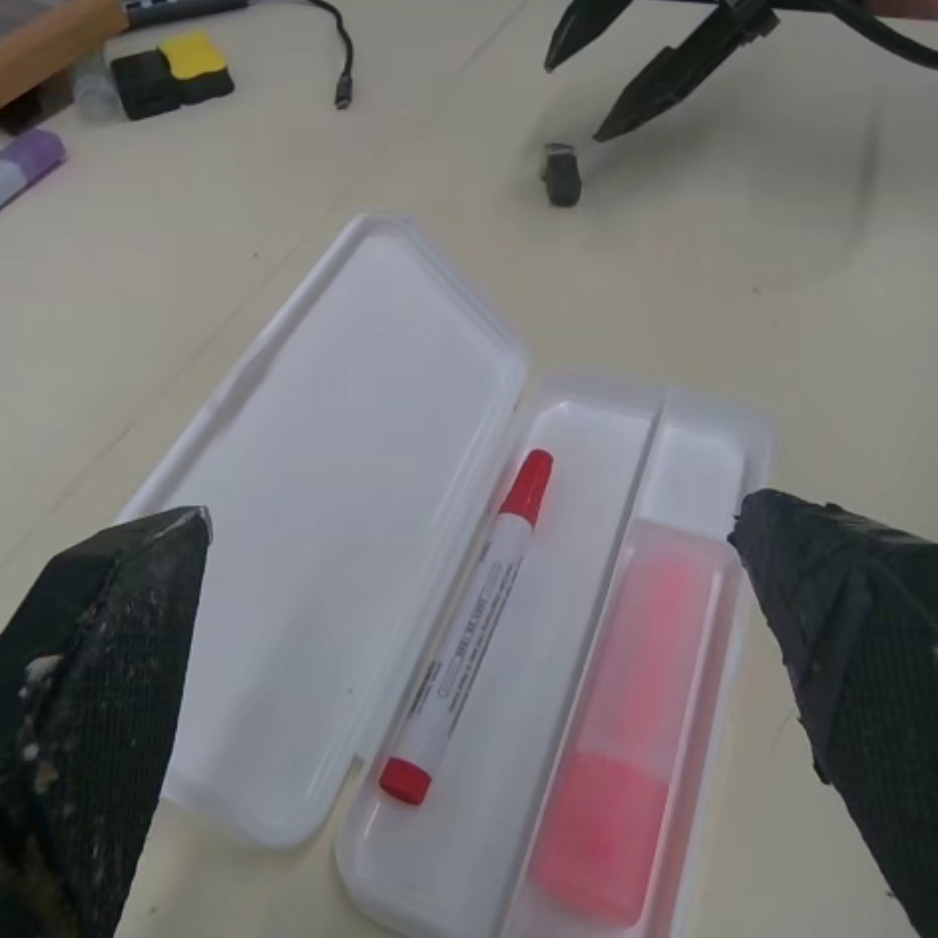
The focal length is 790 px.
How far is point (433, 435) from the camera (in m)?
0.263
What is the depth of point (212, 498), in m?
0.204
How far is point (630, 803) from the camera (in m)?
0.195
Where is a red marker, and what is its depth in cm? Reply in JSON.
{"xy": [419, 749], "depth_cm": 21.2}
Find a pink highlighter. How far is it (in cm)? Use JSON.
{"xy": [604, 813], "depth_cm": 19.4}
